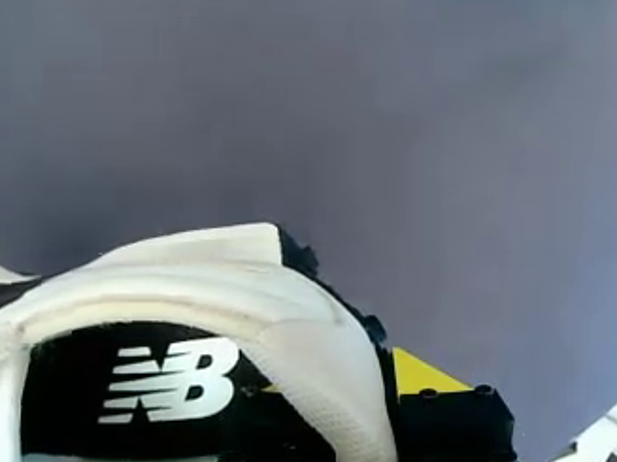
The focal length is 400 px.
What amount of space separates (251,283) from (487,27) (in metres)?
0.350

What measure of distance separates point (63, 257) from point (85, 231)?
30 millimetres

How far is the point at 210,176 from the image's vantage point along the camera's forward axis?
0.282 metres

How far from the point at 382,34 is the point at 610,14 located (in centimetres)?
35.0

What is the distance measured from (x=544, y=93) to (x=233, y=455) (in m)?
0.408

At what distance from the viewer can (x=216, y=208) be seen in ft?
0.938

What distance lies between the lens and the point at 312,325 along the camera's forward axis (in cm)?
8.6

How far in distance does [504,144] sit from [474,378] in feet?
0.774

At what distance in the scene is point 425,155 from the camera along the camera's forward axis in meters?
0.315

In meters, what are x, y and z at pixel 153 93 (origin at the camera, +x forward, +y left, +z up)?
(0.264, 0.116, 0.098)

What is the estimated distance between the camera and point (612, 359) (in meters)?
0.420

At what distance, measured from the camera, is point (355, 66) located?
29.3 centimetres

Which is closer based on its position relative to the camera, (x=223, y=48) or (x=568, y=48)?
(x=223, y=48)

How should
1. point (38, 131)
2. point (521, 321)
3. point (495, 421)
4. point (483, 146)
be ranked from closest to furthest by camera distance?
point (495, 421)
point (38, 131)
point (483, 146)
point (521, 321)

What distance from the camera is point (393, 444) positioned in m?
0.080

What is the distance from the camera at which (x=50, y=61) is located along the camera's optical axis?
24.1cm

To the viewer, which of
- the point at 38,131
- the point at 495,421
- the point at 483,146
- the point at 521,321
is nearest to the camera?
the point at 495,421

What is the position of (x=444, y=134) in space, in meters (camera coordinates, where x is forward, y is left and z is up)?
(0.316, -0.114, 0.082)

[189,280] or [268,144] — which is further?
[268,144]

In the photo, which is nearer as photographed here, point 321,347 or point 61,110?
point 321,347

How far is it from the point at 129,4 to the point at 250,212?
0.190m

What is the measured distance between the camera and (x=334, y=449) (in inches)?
3.01

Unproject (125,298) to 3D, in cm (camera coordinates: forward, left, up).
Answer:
(8.4, 4.2, -1.6)
